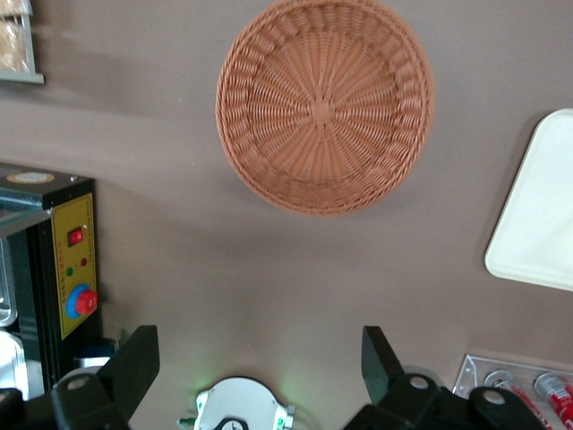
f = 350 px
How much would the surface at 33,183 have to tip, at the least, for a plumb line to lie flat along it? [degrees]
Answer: ~0°
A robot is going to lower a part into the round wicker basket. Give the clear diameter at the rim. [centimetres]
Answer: ~28 cm
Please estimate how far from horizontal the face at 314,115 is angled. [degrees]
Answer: ~1°
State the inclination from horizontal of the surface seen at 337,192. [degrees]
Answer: ~51°
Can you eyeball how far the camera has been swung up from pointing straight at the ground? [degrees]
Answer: ~19°
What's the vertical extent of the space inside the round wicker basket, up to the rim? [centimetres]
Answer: ~4 cm
